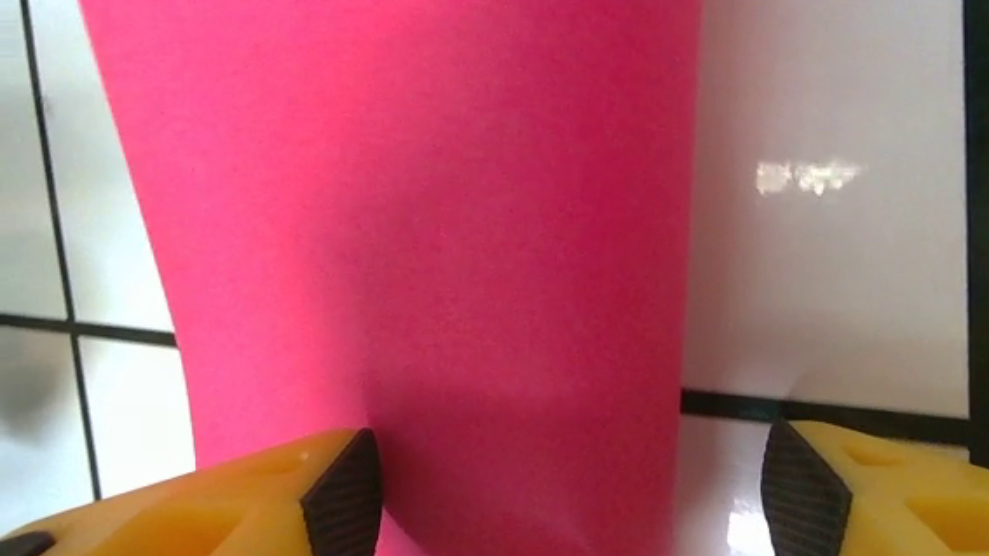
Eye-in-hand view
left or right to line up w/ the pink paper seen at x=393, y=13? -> Left.
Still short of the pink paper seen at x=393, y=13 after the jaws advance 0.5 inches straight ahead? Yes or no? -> Yes.
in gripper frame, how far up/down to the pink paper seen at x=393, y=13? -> Up 2.2 inches.
